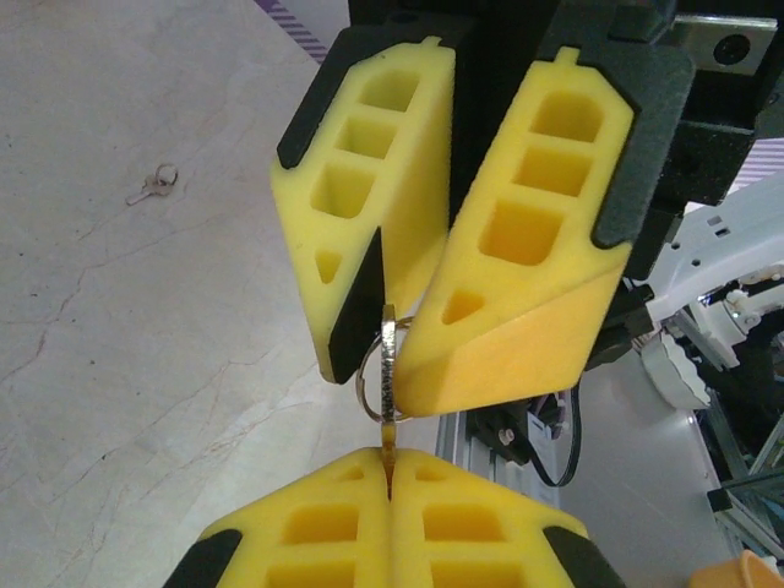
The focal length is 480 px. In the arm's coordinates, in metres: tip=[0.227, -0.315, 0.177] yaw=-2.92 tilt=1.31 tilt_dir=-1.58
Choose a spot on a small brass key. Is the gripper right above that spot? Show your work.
Small brass key: at (388, 368)
Going straight down, the gripper lands at: (389, 477)
Gap right in the image: about -0.017 m
Gap up in the image: about 0.007 m
Image right, in the arm's axes = (cos(yaw), sin(yaw)) = (cos(-2.92), sin(-2.92)) = (-0.976, -0.220)
Image up, in the arm's axes = (-sin(yaw), cos(yaw)) = (0.220, -0.976)
Move = gap right * image right + gap up * image up = -0.017 * (-0.976, -0.220) + 0.007 * (0.220, -0.976) = (0.018, -0.003) m
Target = tip + move = (0.227, -0.315) + (0.018, -0.003) = (0.245, -0.318) m
Length of the move = sqrt(0.018^2 + (-0.003)^2) = 0.018 m
Lined up (within 0.02 m)? 0.018 < 0.02, so yes
